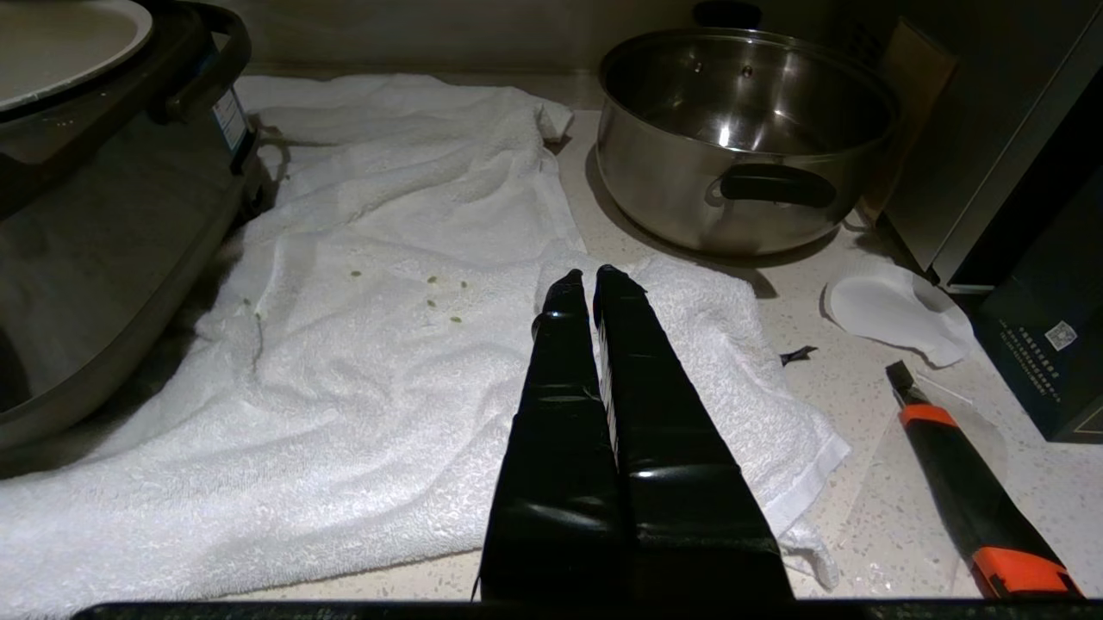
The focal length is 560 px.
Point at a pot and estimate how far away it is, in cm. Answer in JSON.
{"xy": [748, 119], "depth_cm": 56.7}
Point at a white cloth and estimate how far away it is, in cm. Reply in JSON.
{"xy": [300, 468], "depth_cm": 32.5}
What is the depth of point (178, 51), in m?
0.360
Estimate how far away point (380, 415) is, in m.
0.352
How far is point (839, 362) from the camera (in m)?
0.410
